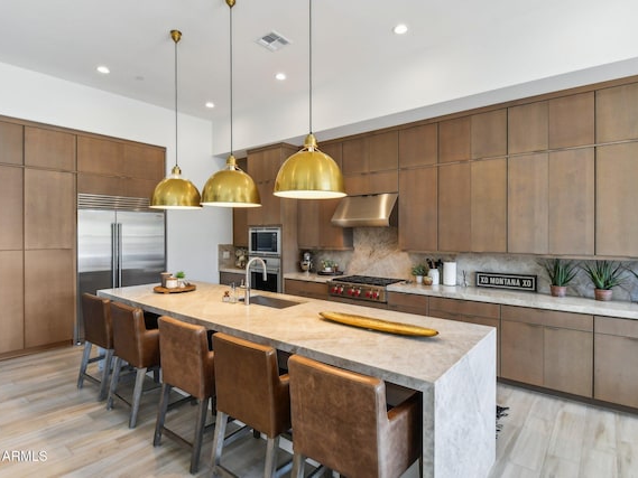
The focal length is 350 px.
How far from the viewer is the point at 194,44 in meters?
3.50

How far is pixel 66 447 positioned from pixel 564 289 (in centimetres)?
428

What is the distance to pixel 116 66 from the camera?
4.03m

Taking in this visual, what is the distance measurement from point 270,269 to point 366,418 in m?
3.98

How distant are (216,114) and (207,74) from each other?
151cm

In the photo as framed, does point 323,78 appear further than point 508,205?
Yes

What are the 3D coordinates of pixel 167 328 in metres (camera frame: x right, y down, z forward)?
(-0.98, 0.58, 2.32)

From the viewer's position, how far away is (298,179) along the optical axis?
2165 millimetres

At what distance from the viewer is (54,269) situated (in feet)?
14.7

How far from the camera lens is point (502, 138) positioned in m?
3.55

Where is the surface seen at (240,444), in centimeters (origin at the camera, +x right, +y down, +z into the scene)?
(-55, 145, 250)

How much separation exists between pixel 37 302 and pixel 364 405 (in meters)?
4.68

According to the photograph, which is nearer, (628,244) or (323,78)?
(628,244)

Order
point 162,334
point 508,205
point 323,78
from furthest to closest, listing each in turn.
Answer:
point 323,78 → point 508,205 → point 162,334

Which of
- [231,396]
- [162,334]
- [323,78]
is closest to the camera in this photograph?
[231,396]

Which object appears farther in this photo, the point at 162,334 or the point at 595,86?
the point at 595,86

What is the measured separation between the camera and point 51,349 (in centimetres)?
447

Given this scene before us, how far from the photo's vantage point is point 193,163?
574 cm

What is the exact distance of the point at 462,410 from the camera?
166cm

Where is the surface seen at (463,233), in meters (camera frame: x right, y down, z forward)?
(1.58, -0.06, 3.82)

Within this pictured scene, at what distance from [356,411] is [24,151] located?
492 cm

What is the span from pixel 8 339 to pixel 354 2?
5134 millimetres

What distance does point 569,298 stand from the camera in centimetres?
331
